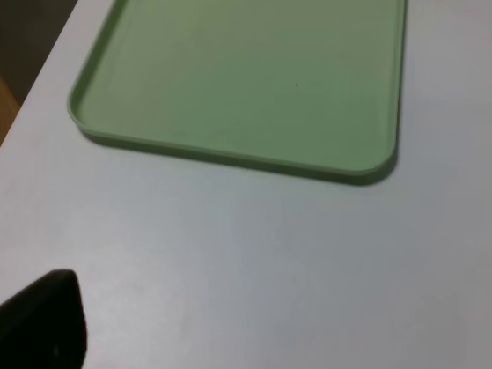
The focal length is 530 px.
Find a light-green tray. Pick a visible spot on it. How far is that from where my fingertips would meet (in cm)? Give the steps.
Where the fingertips would meet: at (293, 301), depth ~ 12.4 cm
Light-green tray: at (257, 63), depth ~ 45.2 cm
Forward = object depth - fingertip depth = 45.2 - 12.4 = 32.8 cm
Right of the fingertips ~ -2.2 cm
Down from the fingertips ~ -12.1 cm
Straight-line distance = sqrt(forward**2 + right**2 + down**2) = sqrt(32.8**2 + (-2.2)**2 + (-12.1)**2) = 35.0 cm
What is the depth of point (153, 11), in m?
0.486
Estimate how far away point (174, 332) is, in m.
0.337
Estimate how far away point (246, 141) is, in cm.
41.3
